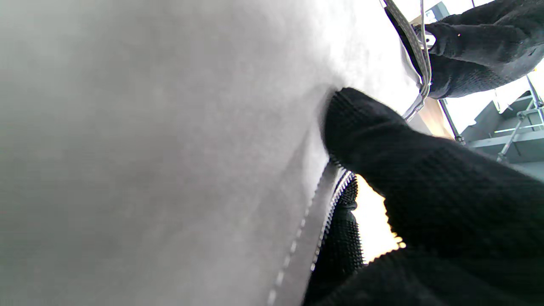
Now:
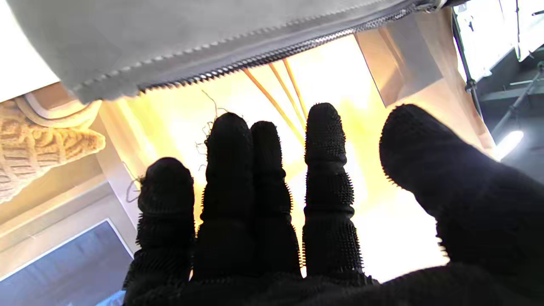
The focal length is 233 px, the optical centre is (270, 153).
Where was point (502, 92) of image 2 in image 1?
[489, 140]
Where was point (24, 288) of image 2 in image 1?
out of view
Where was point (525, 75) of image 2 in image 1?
[507, 123]
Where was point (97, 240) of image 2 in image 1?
out of view
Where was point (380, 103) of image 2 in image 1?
hidden
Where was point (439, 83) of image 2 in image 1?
hidden
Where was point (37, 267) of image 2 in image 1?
out of view
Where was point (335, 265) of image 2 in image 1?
on the gripper
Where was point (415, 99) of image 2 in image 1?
hidden
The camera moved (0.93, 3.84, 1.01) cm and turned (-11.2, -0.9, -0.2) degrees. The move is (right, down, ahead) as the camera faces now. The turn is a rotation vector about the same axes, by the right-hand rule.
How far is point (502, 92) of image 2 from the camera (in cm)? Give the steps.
In image 1: (489, 140)
Lens distortion: small
Corrected for the turn = (489, 140) rotated by (11.2, 0.9, 0.2) degrees = (503, 93)
Shift in x = 503 - 502 = 1 px, too small to triangulate
Depth by eye: about 430.4 cm
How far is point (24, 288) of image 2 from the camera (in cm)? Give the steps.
In image 1: out of view, so can't triangulate
Depth by eye: about 37.5 cm
